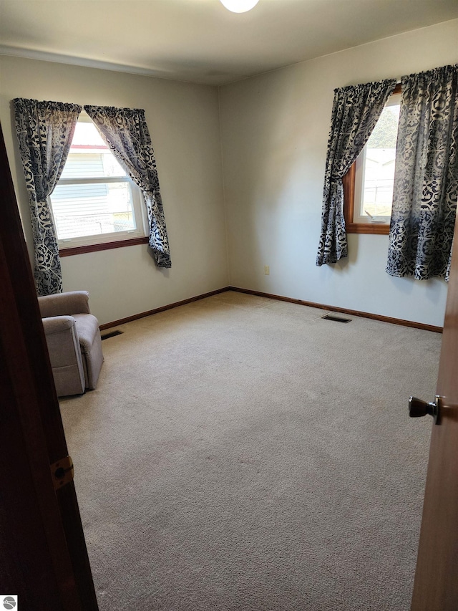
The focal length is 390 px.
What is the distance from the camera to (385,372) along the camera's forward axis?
2998 millimetres

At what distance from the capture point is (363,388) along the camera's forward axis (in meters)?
2.79

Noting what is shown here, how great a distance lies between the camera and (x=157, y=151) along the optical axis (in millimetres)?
4375

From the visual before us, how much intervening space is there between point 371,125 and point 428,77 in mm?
553

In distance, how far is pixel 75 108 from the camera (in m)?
3.60

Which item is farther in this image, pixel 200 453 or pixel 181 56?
pixel 181 56

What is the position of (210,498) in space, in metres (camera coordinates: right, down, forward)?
(-0.09, 0.92, 1.88)

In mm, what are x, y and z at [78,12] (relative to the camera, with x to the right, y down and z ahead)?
(-981, -1906, 2562)

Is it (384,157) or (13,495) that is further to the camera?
(384,157)

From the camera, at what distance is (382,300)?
4.02 meters

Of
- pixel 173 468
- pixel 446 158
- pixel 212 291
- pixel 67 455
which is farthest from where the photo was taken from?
pixel 212 291

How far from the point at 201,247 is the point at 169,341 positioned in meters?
1.65

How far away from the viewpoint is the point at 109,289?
4.25 m

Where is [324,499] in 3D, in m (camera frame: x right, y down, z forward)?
(0.45, 0.91, 1.84)

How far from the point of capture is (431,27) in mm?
3176

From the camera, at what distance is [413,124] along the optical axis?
3314 millimetres

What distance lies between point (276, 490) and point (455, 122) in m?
3.07

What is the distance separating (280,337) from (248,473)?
6.09 ft

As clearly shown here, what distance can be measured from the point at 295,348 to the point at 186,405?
123 cm

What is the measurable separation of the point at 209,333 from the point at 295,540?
2.48 metres

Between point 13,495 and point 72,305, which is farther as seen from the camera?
point 72,305

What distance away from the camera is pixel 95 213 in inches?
160

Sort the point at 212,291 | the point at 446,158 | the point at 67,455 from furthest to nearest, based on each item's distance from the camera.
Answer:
the point at 212,291 → the point at 446,158 → the point at 67,455
